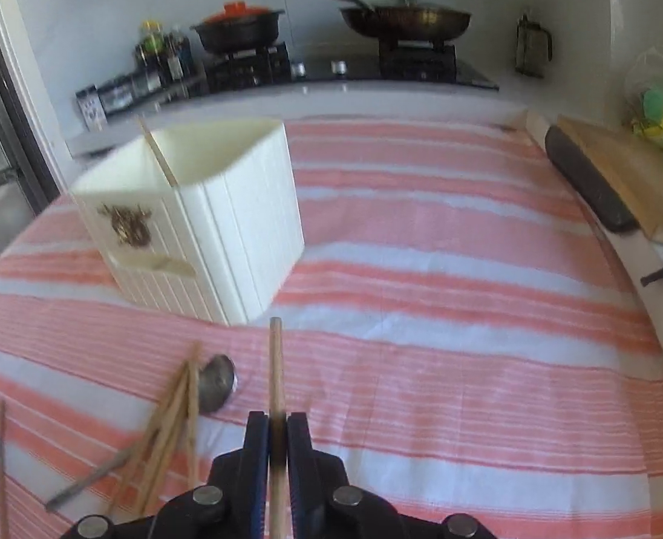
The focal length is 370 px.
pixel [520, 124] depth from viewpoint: 59 centimetres
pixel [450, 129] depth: 59 centimetres
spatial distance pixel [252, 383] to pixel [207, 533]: 19 centimetres
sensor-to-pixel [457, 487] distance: 18 centimetres
